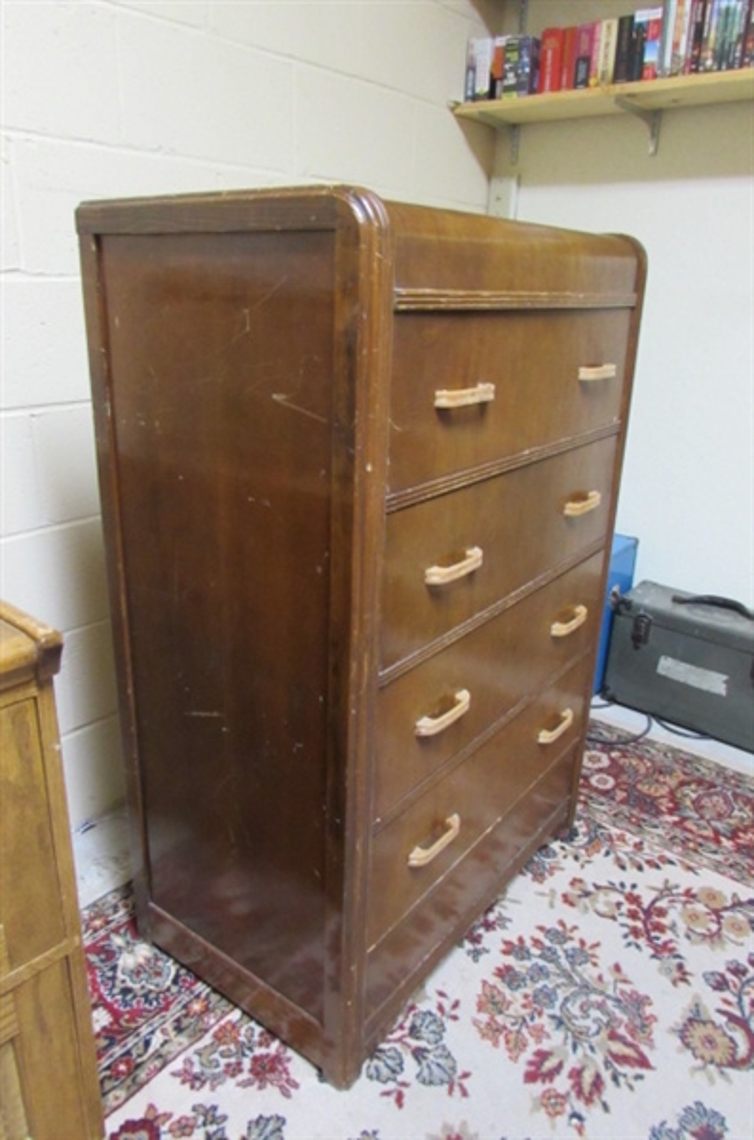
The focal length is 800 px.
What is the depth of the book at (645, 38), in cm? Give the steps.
Opposite edges: (648, 8), (646, 79)
True span ≈ 16.3 cm
Span in the image = √((648 − 646)² + (79 − 8)²) = 71 px
Distance from the camera = focal length × true span / span in the image = 800 × 16.3 / 71 = 183.7 cm
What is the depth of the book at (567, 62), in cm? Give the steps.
Opposite edges: (570, 26), (566, 90)
True span ≈ 15.7 cm
Span in the image = √((570 − 566)² + (90 − 26)²) = 64 px
Distance from the camera = focal length × true span / span in the image = 800 × 15.7 / 64 = 196.2 cm
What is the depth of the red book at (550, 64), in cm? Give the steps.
Opposite edges: (553, 27), (548, 92)
True span ≈ 16.2 cm
Span in the image = √((553 − 548)² + (92 − 27)²) = 65 px
Distance from the camera = focal length × true span / span in the image = 800 × 16.2 / 65 = 199.4 cm
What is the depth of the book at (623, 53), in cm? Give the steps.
Opposite edges: (625, 15), (621, 82)
True span ≈ 15.6 cm
Span in the image = √((625 − 621)² + (82 − 15)²) = 67 px
Distance from the camera = focal length × true span / span in the image = 800 × 15.6 / 67 = 186.3 cm
